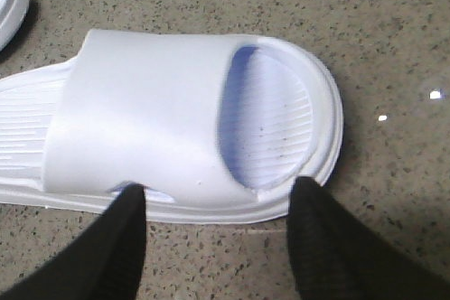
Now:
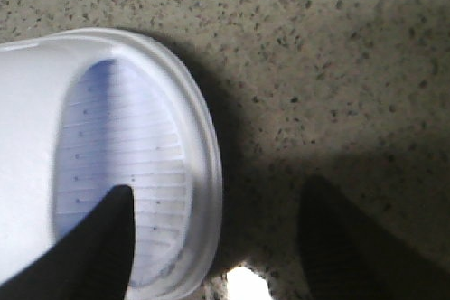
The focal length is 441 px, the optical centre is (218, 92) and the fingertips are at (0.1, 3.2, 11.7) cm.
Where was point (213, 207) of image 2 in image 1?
[335, 131]
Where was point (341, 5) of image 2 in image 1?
[425, 28]
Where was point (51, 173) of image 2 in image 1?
[216, 115]
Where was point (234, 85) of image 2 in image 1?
[340, 78]
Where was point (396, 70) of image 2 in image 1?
out of view
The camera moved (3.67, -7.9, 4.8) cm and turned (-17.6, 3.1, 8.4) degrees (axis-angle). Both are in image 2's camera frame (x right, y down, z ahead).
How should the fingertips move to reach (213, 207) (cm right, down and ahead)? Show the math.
Match in image 1: (335, 131)
Lens distortion: small
With the camera's turn undone = (335, 131) rotated by (17.6, -3.1, -8.4) degrees = (307, -22)
Shift in y = -22 − 207 = -229 px
Pixels from centre = -22 − 92 = -114 px
Depth = (focal length × move down − pixels from centre × move ahead) ÷ shift = (441 × (-7.9) − (-114) × 4.8) ÷ (-229) = (-3483.9 − (-547.2)) ÷ (-229) = -2936.7 ÷ (-229) = 12.8 cm
Right of the camera = (x − centre x) × depth ÷ focal length = (213 − 218) × 12.8 ÷ 441 = -0.1 cm
Down from the camera = (y − centre y) × depth ÷ focal length = (207 − 92) × 12.8 ÷ 441 = 3.3 cm
Offset = (right, down, depth) − fingertips = (-0.1, 3.3, 12.8) − (0.1, 3.2, 11.7) = (-0.2, 0.1, 1.1) cm
Would closing now pinch that exact spot? maybe
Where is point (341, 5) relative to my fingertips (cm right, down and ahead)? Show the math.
Match in image 1: (425, 28)
Lens distortion: small
With the camera's turn undone = (425, 28) rotated by (17.6, -3.1, -8.4) degrees = (394, -150)
Shift in y = -150 − 5 = -155 px
Pixels from centre = -150 − 92 = -242 px
Depth = (focal length × move down − pixels from centre × move ahead) ÷ shift = (441 × (-7.9) − (-242) × 4.8) ÷ (-155) = (-3483.9 − (-1161.6)) ÷ (-155) = -2322.3 ÷ (-155) = 15.0 cm
Right of the camera = (x − centre x) × depth ÷ focal length = (341 − 218) × 15.0 ÷ 441 = 4.2 cm
Down from the camera = (y − centre y) × depth ÷ focal length = (5 − 92) × 15.0 ÷ 441 = -3.0 cm
Offset = (right, down, depth) − fingertips = (4.2, -3.0, 15.0) − (0.1, 3.2, 11.7) = (4.1, -6.2, 3.3) cm
Would closing now pinch that exact spot? no
